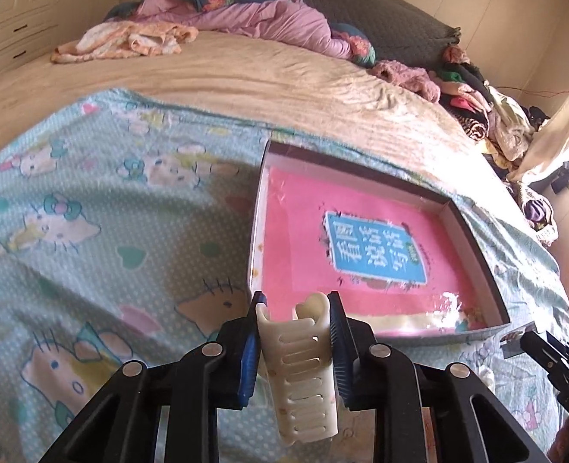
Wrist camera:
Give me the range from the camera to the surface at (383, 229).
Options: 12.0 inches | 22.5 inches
12.0 inches
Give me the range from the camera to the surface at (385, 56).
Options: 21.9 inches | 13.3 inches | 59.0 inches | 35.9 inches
59.0 inches
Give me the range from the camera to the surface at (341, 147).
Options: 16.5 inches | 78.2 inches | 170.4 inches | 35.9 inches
16.5 inches
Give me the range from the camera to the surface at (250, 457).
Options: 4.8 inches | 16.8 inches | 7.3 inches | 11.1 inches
4.8 inches
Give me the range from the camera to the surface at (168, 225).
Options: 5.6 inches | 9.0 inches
9.0 inches
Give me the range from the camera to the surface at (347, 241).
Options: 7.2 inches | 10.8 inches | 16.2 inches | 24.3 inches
10.8 inches
